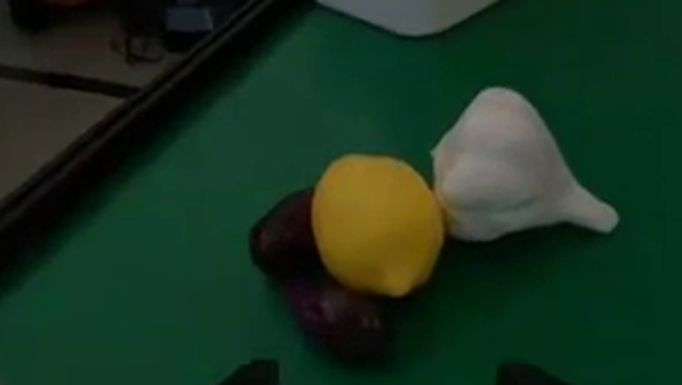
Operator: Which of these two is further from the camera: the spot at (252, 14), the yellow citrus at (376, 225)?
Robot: spot at (252, 14)
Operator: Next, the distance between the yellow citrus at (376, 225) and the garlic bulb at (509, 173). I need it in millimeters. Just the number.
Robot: 55
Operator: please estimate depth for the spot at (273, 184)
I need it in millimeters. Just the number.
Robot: 374
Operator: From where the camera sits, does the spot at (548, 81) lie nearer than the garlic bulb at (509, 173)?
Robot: no
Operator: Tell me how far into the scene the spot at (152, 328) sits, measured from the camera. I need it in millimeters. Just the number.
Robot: 308
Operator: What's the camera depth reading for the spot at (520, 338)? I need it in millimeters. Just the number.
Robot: 272
